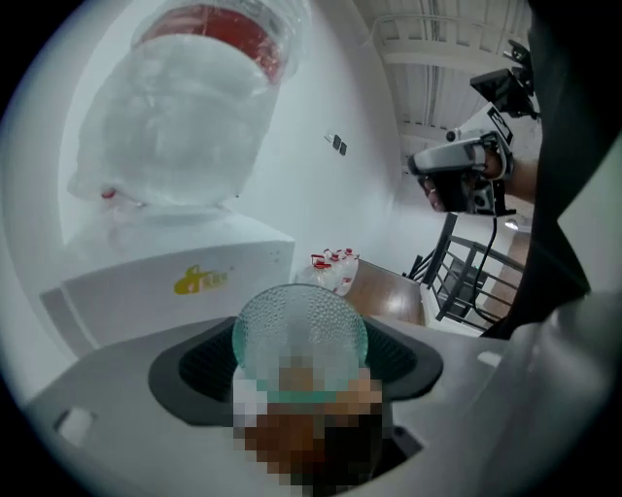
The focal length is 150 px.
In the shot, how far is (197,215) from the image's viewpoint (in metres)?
0.168

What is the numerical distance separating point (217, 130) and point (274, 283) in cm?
23.6

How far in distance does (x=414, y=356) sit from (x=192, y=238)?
0.614 ft

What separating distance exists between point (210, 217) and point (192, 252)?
0.098 meters

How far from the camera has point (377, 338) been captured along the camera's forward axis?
0.079 meters

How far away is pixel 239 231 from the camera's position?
7.00 inches

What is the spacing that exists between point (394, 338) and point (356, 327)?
0.096 feet

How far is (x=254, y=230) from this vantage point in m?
0.200

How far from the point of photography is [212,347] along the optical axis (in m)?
0.063

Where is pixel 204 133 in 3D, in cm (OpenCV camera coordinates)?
(-13.0, -13.5, 12.4)

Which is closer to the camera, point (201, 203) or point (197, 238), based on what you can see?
point (197, 238)

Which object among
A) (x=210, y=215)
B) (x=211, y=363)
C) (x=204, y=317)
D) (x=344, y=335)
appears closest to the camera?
(x=211, y=363)

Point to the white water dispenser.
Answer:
(165,282)

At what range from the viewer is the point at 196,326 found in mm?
69

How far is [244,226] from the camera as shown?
20.1 cm

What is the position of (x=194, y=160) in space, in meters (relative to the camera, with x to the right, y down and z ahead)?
(-0.146, -0.106, 0.135)

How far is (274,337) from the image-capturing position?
0.085m

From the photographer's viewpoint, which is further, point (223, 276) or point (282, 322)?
point (223, 276)

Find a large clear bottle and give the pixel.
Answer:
(186, 117)
